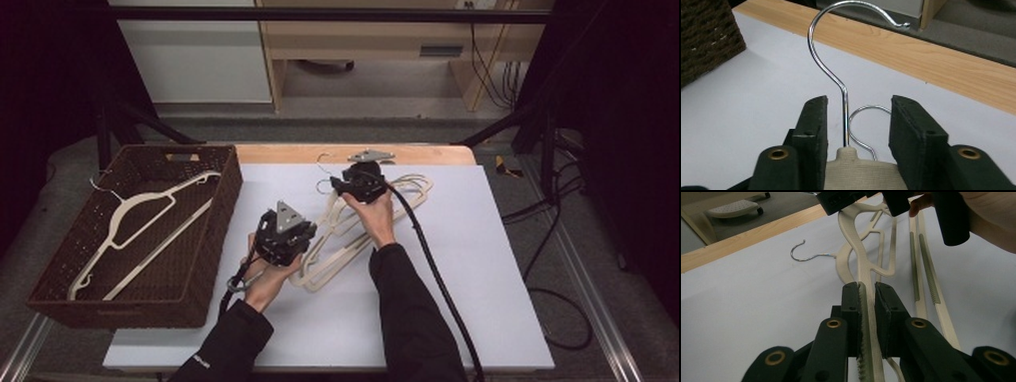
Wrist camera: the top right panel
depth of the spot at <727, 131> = 230 mm.
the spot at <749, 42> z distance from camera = 336 mm.
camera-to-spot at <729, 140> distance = 222 mm.
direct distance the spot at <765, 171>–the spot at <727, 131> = 196 mm.
